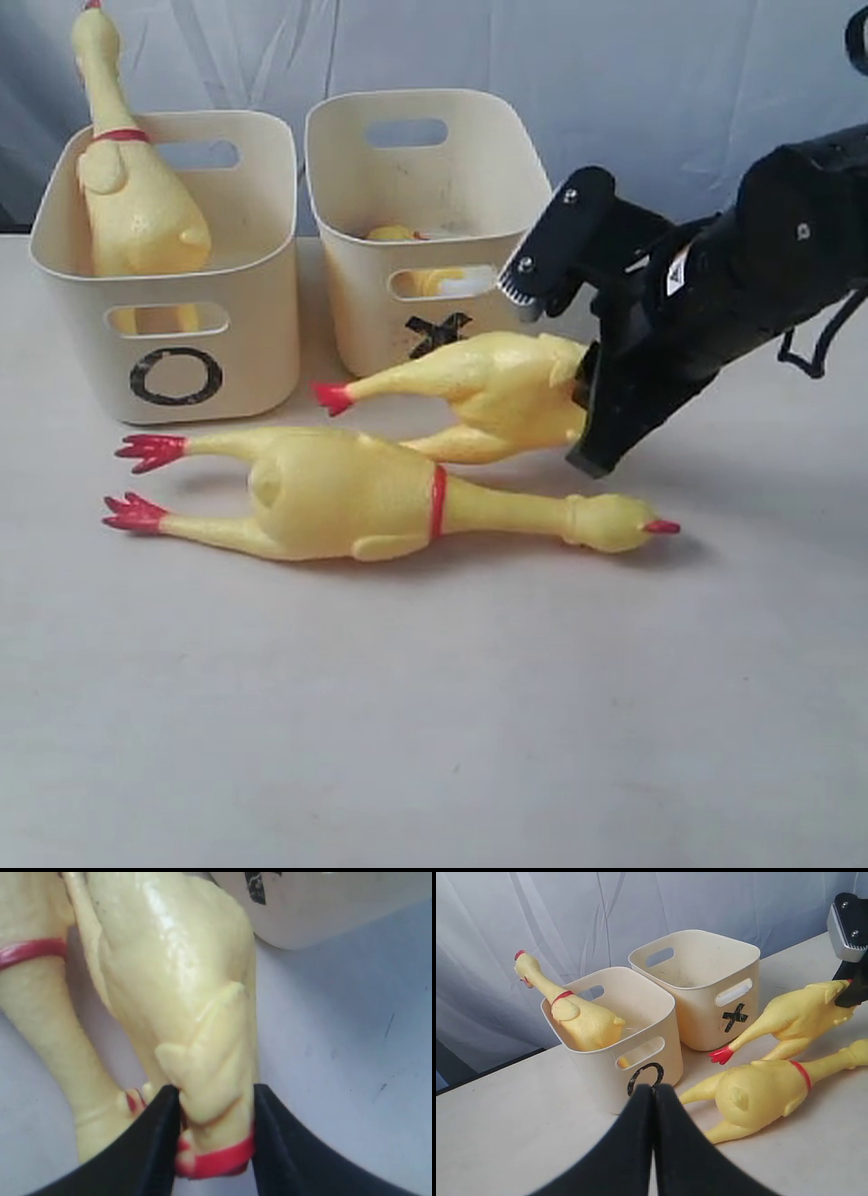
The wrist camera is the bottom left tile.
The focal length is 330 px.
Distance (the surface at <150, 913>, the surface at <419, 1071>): 31.3 centimetres
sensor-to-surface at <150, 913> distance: 11.8 centimetres
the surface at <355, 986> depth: 30.9 centimetres
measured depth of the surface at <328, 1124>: 27.9 centimetres
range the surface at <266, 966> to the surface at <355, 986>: 9.2 centimetres
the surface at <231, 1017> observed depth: 11.3 centimetres
